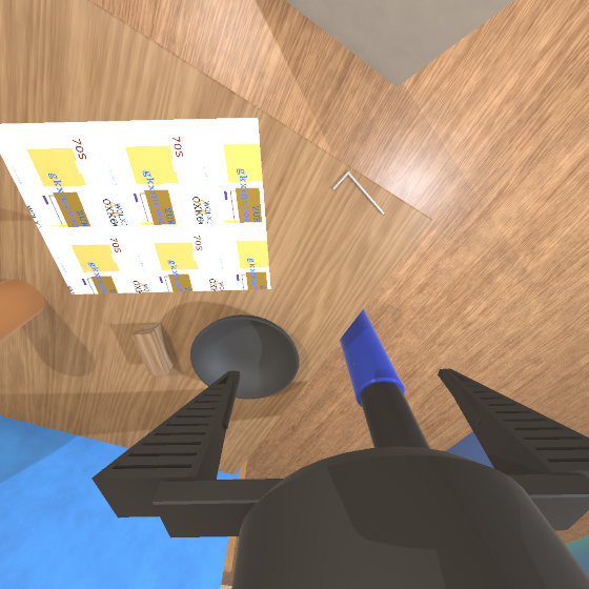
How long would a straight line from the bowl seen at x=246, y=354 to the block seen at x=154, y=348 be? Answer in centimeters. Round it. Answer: ~14 cm
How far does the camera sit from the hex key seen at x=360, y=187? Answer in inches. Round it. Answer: ~12 in
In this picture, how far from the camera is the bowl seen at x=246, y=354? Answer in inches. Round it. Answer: ~16 in
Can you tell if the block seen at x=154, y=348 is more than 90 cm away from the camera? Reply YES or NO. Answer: NO
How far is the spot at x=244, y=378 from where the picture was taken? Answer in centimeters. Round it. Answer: ~43 cm
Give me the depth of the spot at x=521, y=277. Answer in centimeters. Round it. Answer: ~114 cm
